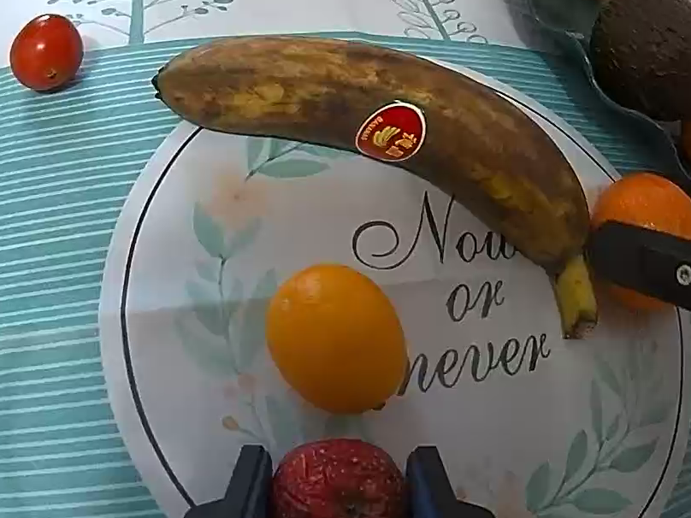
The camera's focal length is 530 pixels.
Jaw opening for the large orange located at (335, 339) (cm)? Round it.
I'd estimate 3 cm.

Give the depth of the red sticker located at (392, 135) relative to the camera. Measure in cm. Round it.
I'd estimate 15 cm.

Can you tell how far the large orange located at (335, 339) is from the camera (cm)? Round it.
Maybe 12 cm.

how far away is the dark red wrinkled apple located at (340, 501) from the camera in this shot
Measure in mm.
102 mm from the camera.

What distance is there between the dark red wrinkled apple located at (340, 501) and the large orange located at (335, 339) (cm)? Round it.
Approximately 4 cm.

